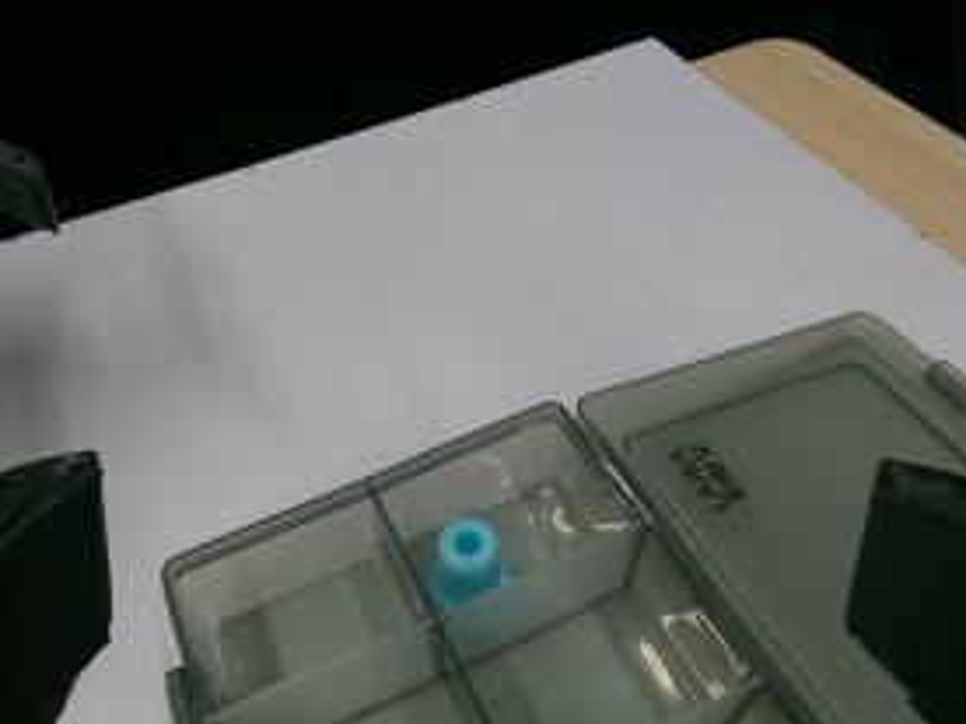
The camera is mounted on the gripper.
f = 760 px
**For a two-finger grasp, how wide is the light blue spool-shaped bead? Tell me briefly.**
2.0 centimetres wide.

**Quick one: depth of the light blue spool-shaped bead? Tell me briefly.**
Maybe 21.1 centimetres.

